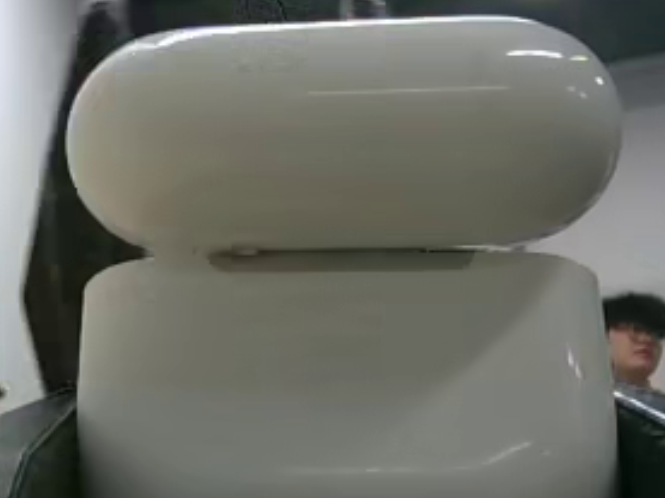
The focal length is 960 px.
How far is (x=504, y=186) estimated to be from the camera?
0.291 feet

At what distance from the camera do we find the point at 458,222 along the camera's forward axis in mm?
91

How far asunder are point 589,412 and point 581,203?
0.76 inches

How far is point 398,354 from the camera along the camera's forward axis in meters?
0.089

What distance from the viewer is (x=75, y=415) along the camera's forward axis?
9.0 centimetres

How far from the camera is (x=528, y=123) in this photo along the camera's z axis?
0.086 meters

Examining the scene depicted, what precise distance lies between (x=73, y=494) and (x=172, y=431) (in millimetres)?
11

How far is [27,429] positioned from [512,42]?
5.6 cm

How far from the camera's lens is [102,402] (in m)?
0.088

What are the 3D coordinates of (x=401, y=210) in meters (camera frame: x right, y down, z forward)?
(0.006, -0.003, 0.089)

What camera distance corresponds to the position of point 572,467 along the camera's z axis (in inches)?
3.40

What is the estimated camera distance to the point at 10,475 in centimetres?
7.5

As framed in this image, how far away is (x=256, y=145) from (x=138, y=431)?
1.13 inches

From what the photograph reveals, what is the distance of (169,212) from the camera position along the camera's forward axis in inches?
3.54

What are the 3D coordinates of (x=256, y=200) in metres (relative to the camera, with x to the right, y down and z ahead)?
(-0.007, -0.004, 0.089)

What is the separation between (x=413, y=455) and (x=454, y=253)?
20 mm

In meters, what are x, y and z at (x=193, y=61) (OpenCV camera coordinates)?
(-0.013, -0.017, 0.087)
